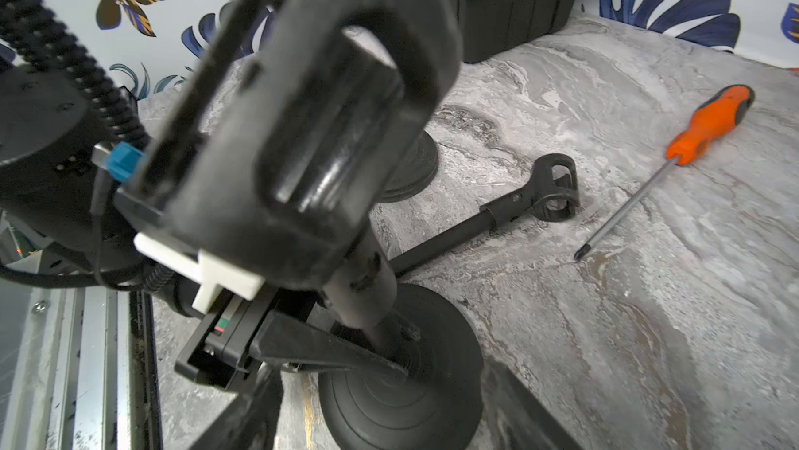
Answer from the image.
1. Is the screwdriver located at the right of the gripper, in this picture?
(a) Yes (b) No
a
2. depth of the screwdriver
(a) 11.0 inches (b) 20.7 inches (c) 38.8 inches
a
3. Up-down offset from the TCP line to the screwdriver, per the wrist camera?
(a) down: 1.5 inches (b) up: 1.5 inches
b
